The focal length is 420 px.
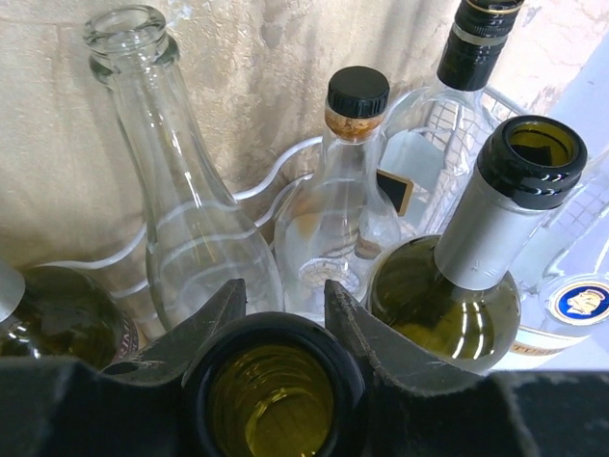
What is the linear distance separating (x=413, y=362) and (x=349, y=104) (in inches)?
5.48

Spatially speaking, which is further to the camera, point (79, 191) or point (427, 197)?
point (427, 197)

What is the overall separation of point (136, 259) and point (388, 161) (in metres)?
0.18

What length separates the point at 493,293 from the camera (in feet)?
0.60

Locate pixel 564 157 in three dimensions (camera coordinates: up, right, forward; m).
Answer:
(0.021, 0.078, 0.128)

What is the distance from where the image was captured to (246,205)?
0.908ft

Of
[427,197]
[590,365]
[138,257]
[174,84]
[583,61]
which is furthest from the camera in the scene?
[590,365]

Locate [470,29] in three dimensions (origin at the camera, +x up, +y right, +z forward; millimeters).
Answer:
(101, 84, 215)

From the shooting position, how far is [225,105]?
228 millimetres

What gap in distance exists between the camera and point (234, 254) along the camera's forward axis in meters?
0.23

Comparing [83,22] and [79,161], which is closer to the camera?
[83,22]

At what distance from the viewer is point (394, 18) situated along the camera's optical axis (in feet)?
0.84

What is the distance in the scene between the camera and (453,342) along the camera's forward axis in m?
0.19

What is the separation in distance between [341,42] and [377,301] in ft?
0.49

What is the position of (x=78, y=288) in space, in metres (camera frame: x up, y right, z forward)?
(-0.030, -0.114, 0.205)

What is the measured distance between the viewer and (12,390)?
0.03 meters

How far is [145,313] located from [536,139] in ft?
0.80

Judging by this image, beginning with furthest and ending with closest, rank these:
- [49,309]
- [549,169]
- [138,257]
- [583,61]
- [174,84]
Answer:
[583,61], [138,257], [49,309], [174,84], [549,169]

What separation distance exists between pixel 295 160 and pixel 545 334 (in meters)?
0.19

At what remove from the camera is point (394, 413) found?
0.06m

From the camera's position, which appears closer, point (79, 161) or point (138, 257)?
point (79, 161)

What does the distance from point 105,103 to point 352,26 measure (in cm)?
14.1

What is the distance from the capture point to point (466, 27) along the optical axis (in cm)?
21.6
